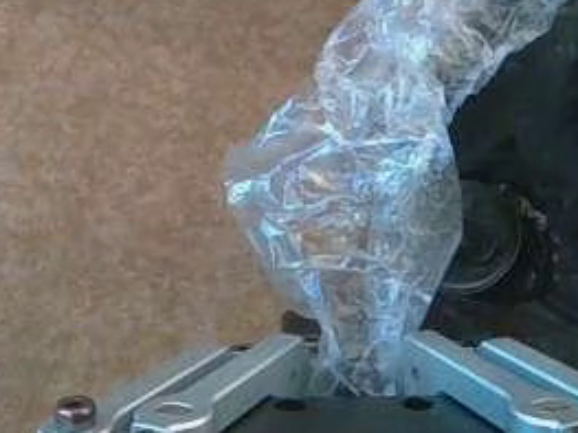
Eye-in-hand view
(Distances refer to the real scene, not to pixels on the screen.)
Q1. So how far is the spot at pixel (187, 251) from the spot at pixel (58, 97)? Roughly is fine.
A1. Approx. 12 cm

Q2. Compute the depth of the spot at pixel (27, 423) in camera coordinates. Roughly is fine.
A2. Approx. 45 cm

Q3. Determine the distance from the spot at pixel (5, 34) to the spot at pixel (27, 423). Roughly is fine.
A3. Approx. 23 cm

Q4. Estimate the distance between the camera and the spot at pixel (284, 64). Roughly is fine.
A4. Approx. 56 cm

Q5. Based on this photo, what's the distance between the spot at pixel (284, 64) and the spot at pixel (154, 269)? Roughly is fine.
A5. Approx. 16 cm

